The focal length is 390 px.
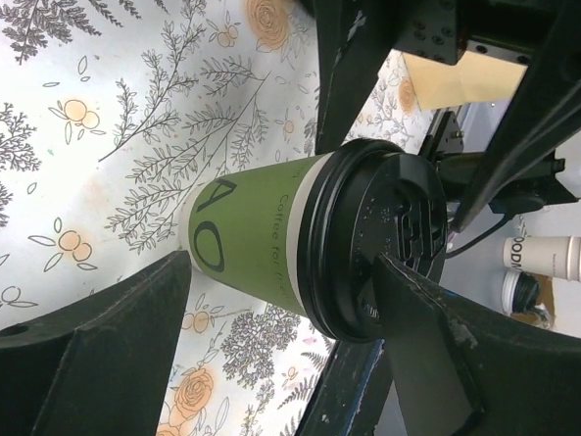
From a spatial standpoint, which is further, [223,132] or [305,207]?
[223,132]

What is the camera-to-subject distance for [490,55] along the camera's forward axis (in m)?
0.190

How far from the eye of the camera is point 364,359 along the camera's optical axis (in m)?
0.384

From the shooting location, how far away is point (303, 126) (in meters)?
0.299

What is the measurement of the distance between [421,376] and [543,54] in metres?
0.113

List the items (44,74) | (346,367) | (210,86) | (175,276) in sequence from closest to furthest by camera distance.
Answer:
(175,276) < (44,74) < (210,86) < (346,367)

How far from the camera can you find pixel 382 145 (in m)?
0.156

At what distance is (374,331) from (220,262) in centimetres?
7.9

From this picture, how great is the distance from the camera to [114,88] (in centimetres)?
18.9

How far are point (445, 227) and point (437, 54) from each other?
9.3 cm

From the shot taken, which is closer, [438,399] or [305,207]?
[438,399]

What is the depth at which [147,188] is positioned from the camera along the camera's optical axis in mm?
204

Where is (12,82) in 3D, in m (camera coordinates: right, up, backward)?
(-0.117, 0.057, -0.157)

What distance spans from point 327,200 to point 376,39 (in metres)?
0.112

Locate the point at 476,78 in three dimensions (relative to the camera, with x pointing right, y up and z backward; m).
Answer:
(0.193, 0.144, -0.397)

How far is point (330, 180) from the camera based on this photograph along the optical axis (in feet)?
0.460

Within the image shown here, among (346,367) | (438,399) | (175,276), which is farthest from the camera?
(346,367)

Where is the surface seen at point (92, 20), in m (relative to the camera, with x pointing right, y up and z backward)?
(-0.095, 0.095, -0.180)

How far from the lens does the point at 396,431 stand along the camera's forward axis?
444 millimetres

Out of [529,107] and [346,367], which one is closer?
[529,107]

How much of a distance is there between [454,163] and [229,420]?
376mm

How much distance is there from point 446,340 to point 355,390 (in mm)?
323

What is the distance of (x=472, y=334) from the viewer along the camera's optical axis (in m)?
0.074
